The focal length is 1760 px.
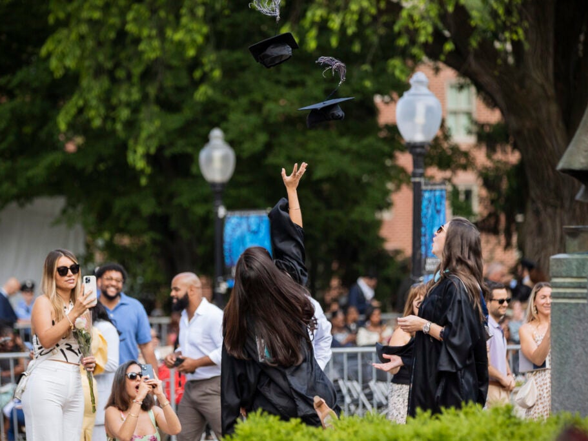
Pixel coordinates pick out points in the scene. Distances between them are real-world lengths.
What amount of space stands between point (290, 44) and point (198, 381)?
366 centimetres

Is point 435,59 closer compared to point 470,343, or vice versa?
point 470,343

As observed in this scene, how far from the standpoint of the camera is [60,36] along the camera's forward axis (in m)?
29.5

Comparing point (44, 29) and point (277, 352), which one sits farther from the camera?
point (44, 29)

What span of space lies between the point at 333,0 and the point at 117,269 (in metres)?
10.8

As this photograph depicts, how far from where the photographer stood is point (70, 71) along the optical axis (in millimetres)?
35267

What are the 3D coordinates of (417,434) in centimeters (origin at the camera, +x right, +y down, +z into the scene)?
(55, 96, 793)

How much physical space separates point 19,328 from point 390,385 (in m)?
15.7

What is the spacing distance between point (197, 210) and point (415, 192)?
14.4m

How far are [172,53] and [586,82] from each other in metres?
8.12

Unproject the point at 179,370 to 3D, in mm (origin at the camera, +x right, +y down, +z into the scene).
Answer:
(-978, 1280, 14984)

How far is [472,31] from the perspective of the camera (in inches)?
1070

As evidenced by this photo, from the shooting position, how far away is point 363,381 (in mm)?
22059

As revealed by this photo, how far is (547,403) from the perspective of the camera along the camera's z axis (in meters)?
14.0

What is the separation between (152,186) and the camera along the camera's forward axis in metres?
36.0

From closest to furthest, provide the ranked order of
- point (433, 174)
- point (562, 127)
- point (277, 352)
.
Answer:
point (277, 352) → point (562, 127) → point (433, 174)

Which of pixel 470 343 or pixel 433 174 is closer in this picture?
pixel 470 343

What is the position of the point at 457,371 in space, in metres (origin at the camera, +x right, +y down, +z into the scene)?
(0.93, 0.86, 10.00)

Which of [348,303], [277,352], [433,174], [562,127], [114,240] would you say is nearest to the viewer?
[277,352]

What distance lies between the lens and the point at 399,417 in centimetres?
1400

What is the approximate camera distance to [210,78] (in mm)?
32336

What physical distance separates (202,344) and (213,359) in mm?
530

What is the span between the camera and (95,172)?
3693cm
